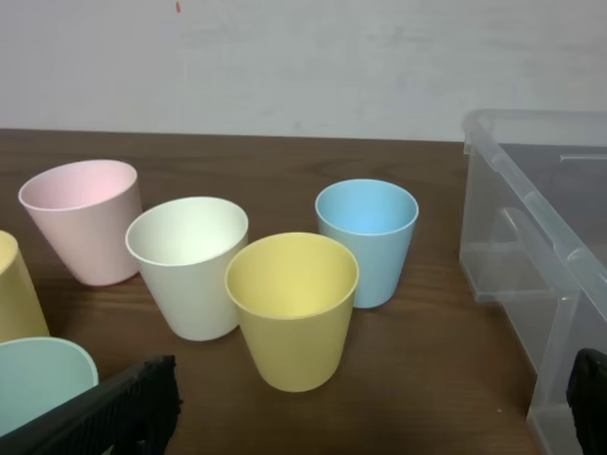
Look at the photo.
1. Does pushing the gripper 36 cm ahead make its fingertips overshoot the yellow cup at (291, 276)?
Yep
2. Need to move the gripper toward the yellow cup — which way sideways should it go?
Left
